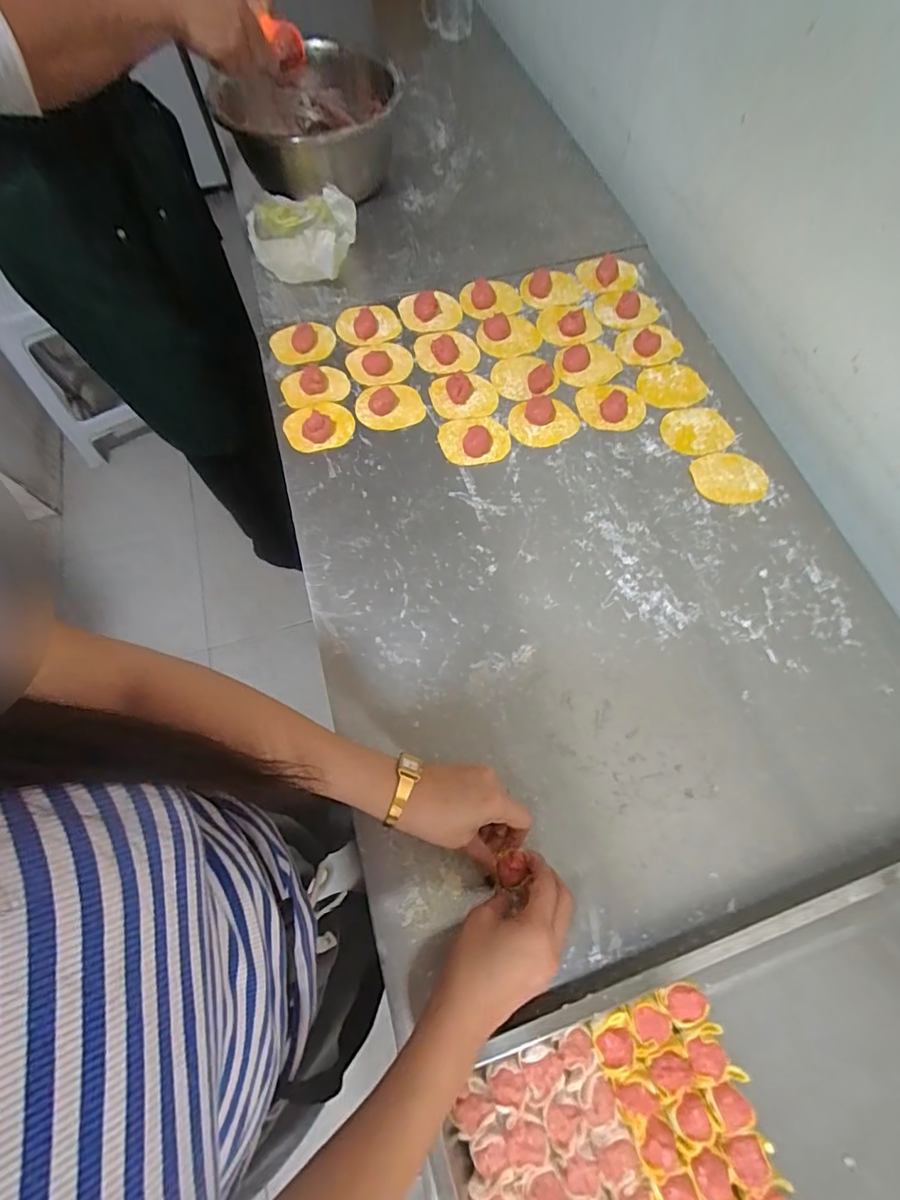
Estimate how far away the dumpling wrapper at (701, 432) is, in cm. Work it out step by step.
Edges: (661, 438), (731, 427)
True span ≈ 9.0 cm
Apparent span = √((731 - 661)² + (438 - 427)²) = 71 px
Focal length ≈ 490 px
Depth = focal length · true span / apparent span = 490 · 9.0 / 71 = 62.1 cm
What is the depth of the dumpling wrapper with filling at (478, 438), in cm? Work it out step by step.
Edges: (438, 444), (510, 438)
True span ≈ 9.0 cm
Apparent span = √((510 - 438)² + (444 - 438)²) = 72 px
Depth = focal length · true span / apparent span = 490 · 9.0 / 72 = 61.2 cm
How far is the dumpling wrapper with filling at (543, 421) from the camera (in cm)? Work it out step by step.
Edges: (507, 422), (580, 422)
True span ≈ 9.3 cm
Apparent span = 580 - 507 = 73 px
Depth = focal length · true span / apparent span = 490 · 9.3 / 73 = 62.4 cm
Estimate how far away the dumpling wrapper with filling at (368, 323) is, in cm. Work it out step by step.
Edges: (335, 331), (399, 320)
True span ≈ 9.2 cm
Apparent span = √((399 - 335)² + (331 - 320)²) = 65 px
Depth = focal length · true span / apparent span = 490 · 9.2 / 65 = 69.4 cm
